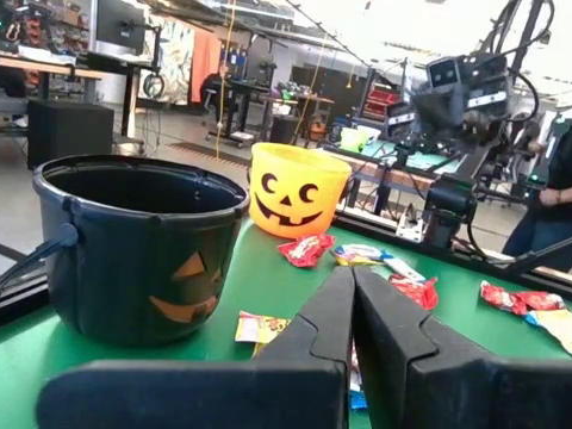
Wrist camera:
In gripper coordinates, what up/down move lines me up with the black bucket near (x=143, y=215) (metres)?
The TCP, moving up or down in the gripper's own frame to center on the black bucket near (x=143, y=215), needs to go 0.033 metres down.
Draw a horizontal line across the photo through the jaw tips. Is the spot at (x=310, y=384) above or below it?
The spot at (x=310, y=384) appears below the jaw tips in the photo.
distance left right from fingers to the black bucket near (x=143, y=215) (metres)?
Relative to the jaws, the side-to-side position of the black bucket near (x=143, y=215) is 0.132 metres left.
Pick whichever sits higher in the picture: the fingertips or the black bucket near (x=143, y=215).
In the picture, the black bucket near (x=143, y=215) appears higher than the fingertips.
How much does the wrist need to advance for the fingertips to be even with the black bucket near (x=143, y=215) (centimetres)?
Depth-wise, along the approach, the black bucket near (x=143, y=215) lies in front of the fingers by 15.4 centimetres.
